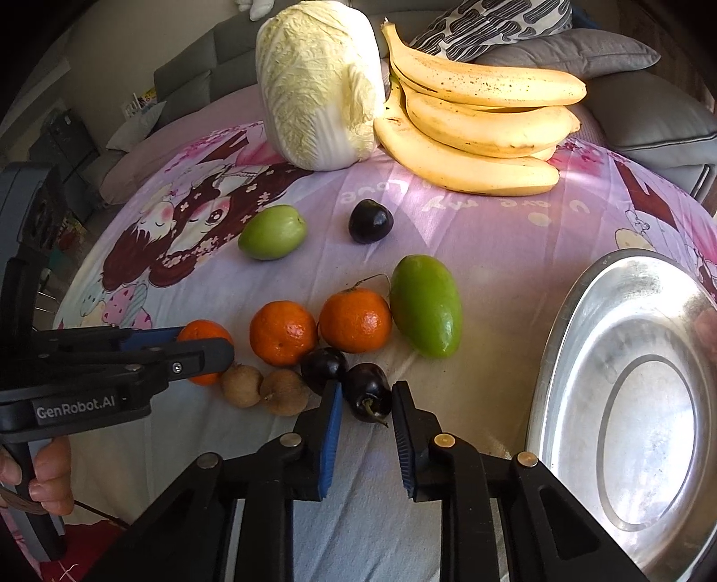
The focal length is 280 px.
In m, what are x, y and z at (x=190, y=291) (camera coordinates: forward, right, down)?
(0.201, -0.148, -0.021)

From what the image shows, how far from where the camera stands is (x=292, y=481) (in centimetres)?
6.4

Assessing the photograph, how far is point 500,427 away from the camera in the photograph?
113 mm

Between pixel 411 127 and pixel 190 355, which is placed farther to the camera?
pixel 411 127

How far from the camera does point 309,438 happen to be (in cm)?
8.0

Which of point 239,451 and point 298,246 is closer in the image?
point 239,451

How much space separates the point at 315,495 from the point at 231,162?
0.39m

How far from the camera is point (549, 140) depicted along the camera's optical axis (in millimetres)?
150

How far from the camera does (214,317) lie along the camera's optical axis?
0.593 feet

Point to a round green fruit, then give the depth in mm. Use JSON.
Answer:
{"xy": [272, 232], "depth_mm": 177}

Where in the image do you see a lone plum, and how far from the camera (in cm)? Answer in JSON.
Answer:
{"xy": [371, 220], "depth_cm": 17.2}

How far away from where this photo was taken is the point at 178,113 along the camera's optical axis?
0.99 meters

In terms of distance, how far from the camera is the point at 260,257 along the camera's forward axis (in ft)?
0.62

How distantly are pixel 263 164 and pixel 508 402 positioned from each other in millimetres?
342

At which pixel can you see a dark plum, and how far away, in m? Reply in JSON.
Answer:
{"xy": [368, 393], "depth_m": 0.116}

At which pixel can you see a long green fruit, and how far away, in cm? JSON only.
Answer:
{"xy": [426, 309], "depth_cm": 12.5}

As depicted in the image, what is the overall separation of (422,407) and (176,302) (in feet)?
0.69

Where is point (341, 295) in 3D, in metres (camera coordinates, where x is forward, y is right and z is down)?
(0.138, -0.011, -0.010)

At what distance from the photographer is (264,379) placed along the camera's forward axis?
0.14 metres

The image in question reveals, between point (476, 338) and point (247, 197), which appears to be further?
point (247, 197)

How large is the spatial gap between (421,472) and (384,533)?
0.07 m
